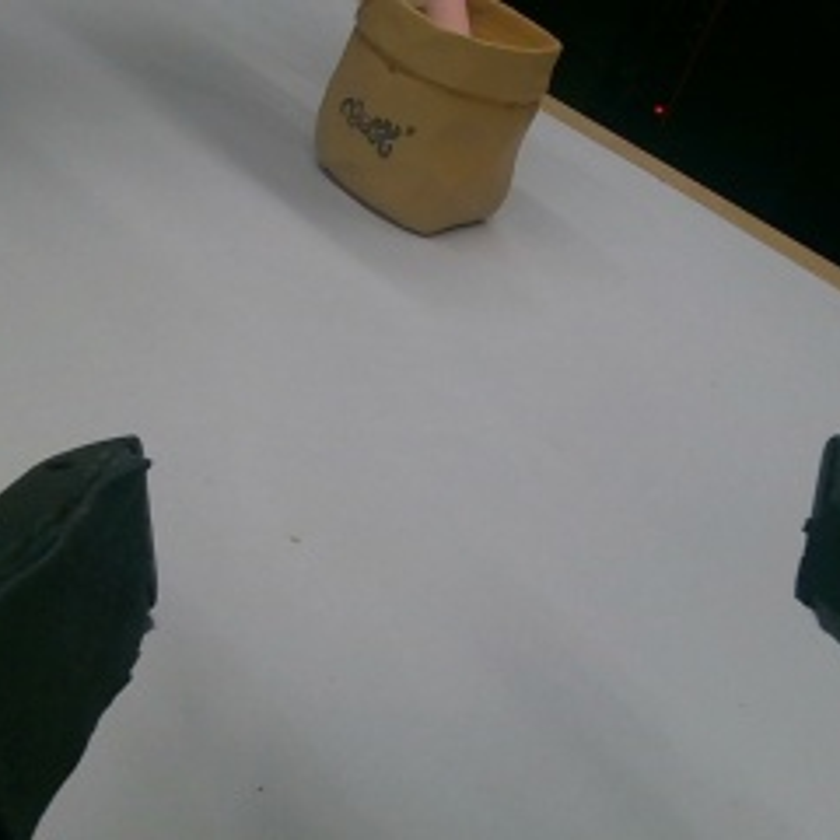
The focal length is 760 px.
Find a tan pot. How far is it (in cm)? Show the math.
Location: (435, 92)
Edges: (337, 72), (520, 141)
Apparent size = √((520 - 337)² + (141 - 72)²) = 196 px
Physical size ≈ 7.7 cm
Depth = focal length × physical size / apparent size = 760 × 7.7 / 196 = 29.9 cm
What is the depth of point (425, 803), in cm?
14.2
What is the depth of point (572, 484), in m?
0.221
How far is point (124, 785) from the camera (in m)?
0.130
